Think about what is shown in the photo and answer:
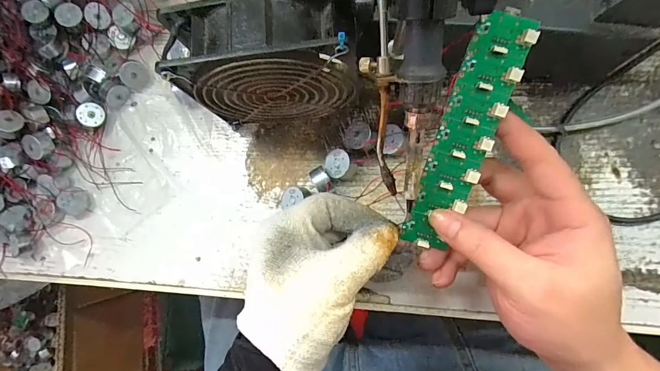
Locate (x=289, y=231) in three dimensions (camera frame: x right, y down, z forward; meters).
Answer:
(-0.025, 0.028, 0.215)

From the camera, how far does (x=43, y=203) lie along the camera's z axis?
0.31 meters

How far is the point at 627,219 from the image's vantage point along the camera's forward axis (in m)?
0.27

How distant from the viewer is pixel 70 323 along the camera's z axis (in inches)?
18.91

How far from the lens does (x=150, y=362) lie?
24.47 inches

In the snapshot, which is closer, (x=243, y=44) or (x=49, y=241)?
(x=243, y=44)

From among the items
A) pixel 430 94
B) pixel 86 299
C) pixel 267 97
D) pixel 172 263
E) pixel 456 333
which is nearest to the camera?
pixel 430 94

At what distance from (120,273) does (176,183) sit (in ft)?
0.32

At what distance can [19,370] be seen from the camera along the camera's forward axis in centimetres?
57.0

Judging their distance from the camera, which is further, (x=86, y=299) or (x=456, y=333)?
(x=86, y=299)

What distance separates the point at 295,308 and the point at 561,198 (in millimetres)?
158

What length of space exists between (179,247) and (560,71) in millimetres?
355

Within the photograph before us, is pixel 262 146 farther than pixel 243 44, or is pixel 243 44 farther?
pixel 262 146

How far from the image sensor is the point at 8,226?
0.995 feet

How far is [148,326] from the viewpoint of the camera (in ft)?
2.07

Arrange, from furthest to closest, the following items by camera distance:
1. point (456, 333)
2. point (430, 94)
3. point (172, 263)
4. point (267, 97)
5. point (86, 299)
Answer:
point (86, 299)
point (456, 333)
point (172, 263)
point (267, 97)
point (430, 94)

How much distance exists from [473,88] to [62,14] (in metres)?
0.36

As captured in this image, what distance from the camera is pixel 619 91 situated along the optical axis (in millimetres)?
284

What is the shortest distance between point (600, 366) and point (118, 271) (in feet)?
1.15

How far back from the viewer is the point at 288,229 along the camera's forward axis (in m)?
0.22

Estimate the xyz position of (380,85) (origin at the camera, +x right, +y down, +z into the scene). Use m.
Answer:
(0.026, -0.053, 0.187)

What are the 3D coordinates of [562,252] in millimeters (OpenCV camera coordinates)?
(123, 35, 199)

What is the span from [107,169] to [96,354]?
0.35m
